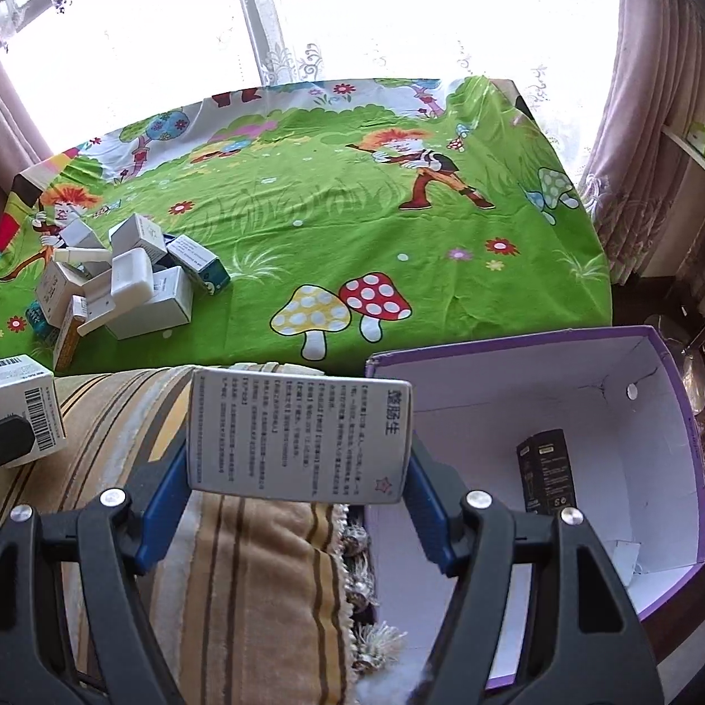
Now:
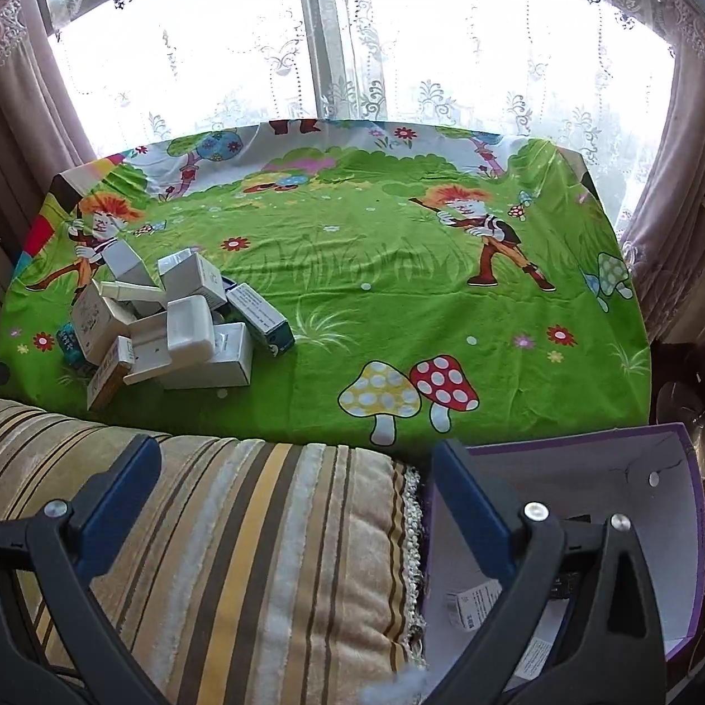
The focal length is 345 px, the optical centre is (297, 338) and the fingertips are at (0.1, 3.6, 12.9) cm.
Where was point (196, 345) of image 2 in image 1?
[135, 287]
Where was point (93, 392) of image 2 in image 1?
[56, 353]
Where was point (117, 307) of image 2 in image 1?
[71, 272]
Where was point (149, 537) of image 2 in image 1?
[82, 450]
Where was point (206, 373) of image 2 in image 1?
[149, 315]
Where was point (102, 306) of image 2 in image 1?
[59, 274]
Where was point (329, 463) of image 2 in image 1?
[248, 372]
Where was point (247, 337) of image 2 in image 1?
[184, 278]
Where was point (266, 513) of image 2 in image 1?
[183, 416]
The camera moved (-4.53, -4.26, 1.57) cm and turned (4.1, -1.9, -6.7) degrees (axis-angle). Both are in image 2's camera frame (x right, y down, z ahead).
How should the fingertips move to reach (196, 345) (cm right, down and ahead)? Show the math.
Same point in image 1: (135, 287)
Lens distortion: too large to triangulate
Estimated depth ≈ 24.8 cm
Right of the camera ≈ -7.5 cm
Down from the camera ≈ 0.5 cm
Offset = (right, down, depth) − fingertips = (-7.5, 0.5, 24.8) − (0.1, 3.6, 12.9) = (-7.6, -3.1, 11.9) cm
Between the fingers? no
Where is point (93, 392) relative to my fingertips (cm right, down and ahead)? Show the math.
Same point in image 1: (56, 353)
Lens distortion: too large to triangulate
Estimated depth ≈ 27.8 cm
Right of the camera ≈ -19.1 cm
Down from the camera ≈ 5.0 cm
Offset = (right, down, depth) − fingertips = (-19.1, 5.0, 27.8) − (0.1, 3.6, 12.9) = (-19.2, 1.4, 14.9) cm
Between the fingers? no
